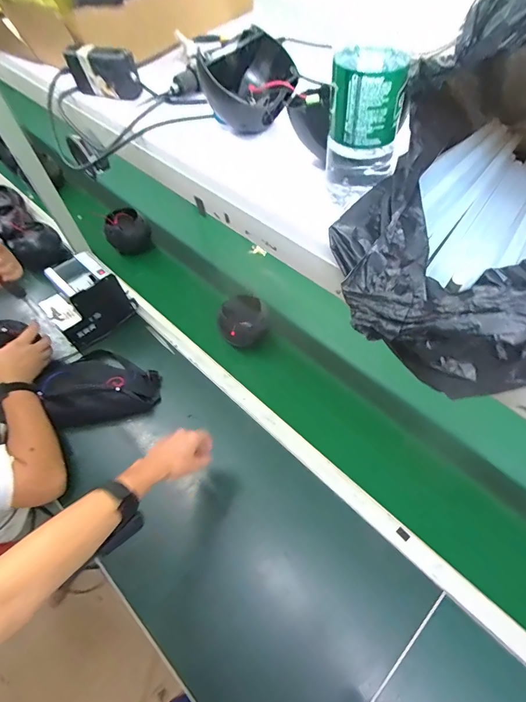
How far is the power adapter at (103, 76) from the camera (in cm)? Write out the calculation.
Opposite edges: (68, 69), (139, 76)
Real size ≈ 10.3 cm
Size in the image = √((139 - 68)² + (76 - 69)²) = 71 px
Focal length ≈ 360 px
Depth = focal length × real size / size in the image = 360 × 10.3 / 71 = 52.2 cm
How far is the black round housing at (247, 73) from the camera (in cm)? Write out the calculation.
Opposite edges: (236, 38), (274, 120)
Real size ≈ 11.3 cm
Size in the image = √((274 - 236)² + (120 - 38)²) = 90 px
Depth = focal length × real size / size in the image = 360 × 11.3 / 90 = 45.2 cm
